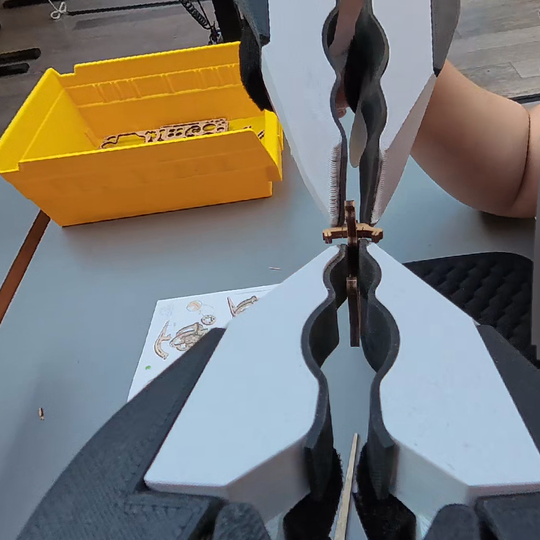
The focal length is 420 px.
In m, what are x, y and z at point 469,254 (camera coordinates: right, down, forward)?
(0.209, -0.015, 0.404)

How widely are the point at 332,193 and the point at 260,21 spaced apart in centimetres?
6.3

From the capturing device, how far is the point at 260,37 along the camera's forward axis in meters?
0.149

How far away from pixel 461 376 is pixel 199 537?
5.2 cm

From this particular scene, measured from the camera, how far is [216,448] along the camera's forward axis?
7.2 centimetres

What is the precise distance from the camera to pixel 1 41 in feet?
11.201

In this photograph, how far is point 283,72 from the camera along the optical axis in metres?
0.146

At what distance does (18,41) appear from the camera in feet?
11.066

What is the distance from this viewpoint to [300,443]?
0.229ft

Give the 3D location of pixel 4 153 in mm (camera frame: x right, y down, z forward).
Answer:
(-274, -124, 540)

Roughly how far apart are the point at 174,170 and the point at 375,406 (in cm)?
46.7

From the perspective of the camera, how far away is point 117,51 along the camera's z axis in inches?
115.61

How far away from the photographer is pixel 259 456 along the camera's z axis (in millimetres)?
69

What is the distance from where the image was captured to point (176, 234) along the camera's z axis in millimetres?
537

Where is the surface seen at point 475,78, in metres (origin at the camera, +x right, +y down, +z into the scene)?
(1.004, -0.922, 1.911)
